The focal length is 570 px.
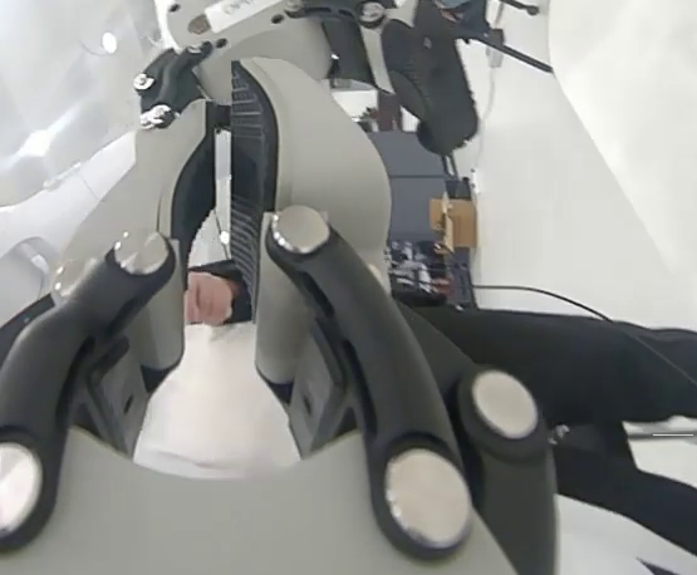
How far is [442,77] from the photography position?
186 millimetres

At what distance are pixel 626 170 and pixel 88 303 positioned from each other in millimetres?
391

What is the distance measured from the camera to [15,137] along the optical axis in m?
4.356

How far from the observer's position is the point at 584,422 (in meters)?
0.971

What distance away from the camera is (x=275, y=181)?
0.331ft

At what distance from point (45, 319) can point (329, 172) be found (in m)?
0.053

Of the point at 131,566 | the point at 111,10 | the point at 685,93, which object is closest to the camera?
the point at 131,566

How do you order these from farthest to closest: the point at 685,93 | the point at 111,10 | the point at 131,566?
the point at 111,10 > the point at 685,93 > the point at 131,566

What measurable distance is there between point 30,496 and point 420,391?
44 mm

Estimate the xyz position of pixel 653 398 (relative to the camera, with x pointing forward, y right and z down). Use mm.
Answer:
(961, 392, 118)

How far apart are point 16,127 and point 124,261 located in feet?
17.334

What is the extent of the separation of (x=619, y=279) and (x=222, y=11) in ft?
7.618

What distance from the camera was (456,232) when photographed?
170.66 inches

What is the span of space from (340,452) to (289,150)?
5.0 centimetres

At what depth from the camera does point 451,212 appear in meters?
4.270

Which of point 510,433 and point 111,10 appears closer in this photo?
point 510,433

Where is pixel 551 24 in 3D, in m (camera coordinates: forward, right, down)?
(0.477, 0.174, -0.222)

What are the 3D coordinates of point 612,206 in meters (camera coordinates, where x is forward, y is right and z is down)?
(2.271, 0.917, -0.330)

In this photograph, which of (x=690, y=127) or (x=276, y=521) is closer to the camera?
(x=276, y=521)

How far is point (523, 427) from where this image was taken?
0.263ft

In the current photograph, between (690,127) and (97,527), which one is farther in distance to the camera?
(690,127)

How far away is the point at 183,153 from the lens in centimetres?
10.2

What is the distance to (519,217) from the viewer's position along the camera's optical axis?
3.431 meters
